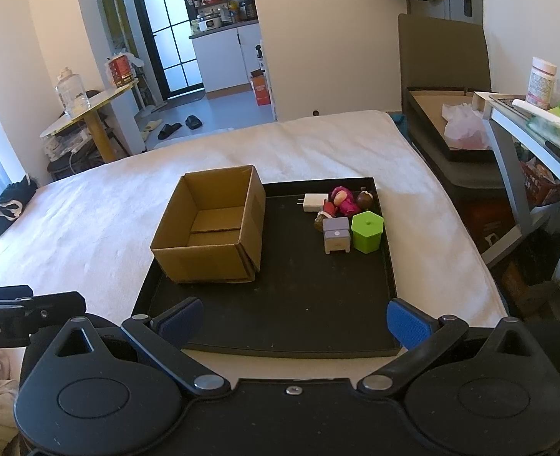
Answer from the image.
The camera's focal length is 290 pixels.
distance camera the surface at (478, 364)
The distance between the lens and the surface at (478, 364) is 2.0 inches.
Depth of the yellow side table at pixel (90, 111) from the viewer? Answer "can't see it" if you can't see it.
The z-distance from the camera to the yellow side table at pixel (90, 111) is 33.5 inches.
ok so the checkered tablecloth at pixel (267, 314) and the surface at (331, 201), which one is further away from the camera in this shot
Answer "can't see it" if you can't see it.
can't see it
Please report the distance between the lens and the green hexagonal container at pixel (367, 231). Answer "can't see it" if you can't see it.
The distance between the lens and the green hexagonal container at pixel (367, 231) is 16.5 inches.
